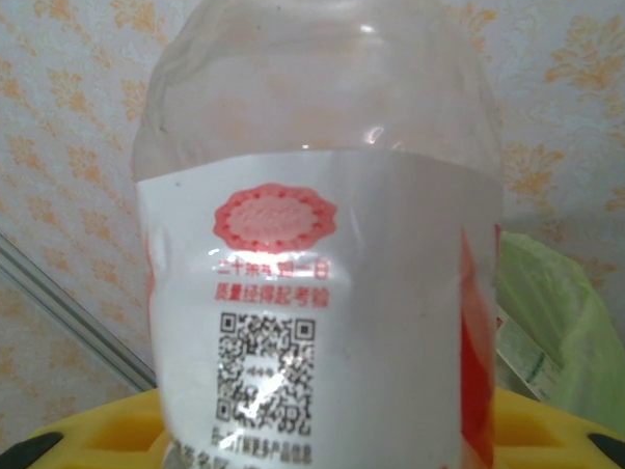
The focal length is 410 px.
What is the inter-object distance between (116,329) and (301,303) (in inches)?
30.02

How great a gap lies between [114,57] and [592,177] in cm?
45.1

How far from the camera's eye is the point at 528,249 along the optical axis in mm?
264

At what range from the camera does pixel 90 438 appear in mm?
63

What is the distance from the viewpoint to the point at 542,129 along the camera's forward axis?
1.027 feet

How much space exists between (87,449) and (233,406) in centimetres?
2.7

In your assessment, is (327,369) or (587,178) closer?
(327,369)

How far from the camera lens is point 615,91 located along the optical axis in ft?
0.93

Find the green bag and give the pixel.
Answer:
(552, 311)

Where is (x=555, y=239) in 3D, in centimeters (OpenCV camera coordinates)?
(22.0, 0.4, 35.9)

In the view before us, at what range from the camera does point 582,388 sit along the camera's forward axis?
168 mm

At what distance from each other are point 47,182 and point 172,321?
23.65 inches

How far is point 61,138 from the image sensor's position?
1.616ft

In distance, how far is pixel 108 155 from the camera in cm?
48.3

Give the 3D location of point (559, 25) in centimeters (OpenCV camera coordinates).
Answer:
(17.0, -14.4, 27.4)

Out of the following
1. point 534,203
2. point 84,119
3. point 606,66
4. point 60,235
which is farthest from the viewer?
point 60,235

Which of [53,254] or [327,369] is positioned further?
[53,254]

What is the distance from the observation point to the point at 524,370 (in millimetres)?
298
